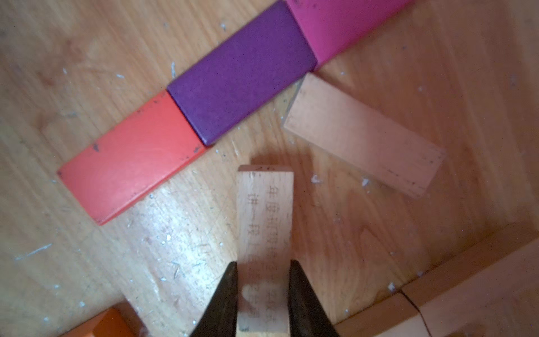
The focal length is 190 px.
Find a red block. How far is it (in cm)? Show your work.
Pixel: (131, 157)
Endpoints: (77, 200), (185, 119)
Apparent span = √((185 - 77)² + (200 - 119)²) = 135 px
Real span ≈ 6.1 cm
Distance = focal length × real span / apparent span = 190 × 6.1 / 135 = 8.6 cm
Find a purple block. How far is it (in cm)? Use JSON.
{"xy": [242, 73], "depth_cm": 8.0}
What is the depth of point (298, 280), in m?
0.078
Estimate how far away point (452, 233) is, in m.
0.108
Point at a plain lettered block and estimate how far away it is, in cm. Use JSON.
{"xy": [265, 210], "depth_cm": 8.1}
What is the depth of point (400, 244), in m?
0.108
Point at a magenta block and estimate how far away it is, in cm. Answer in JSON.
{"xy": [344, 23], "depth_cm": 7.9}
